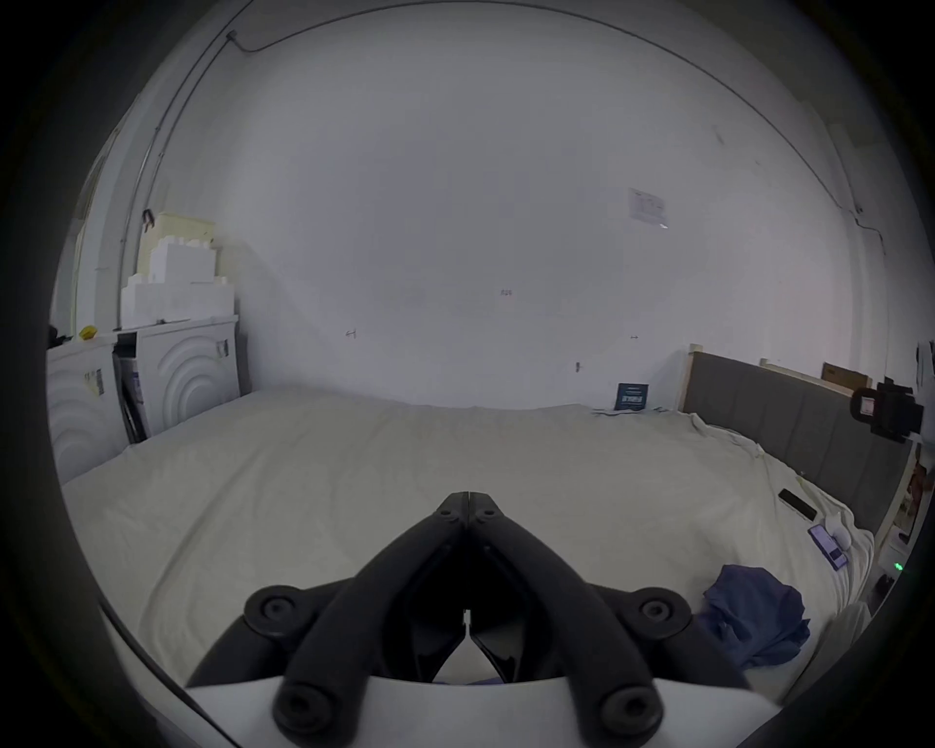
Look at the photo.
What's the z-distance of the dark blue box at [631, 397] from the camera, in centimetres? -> ~115.2 centimetres
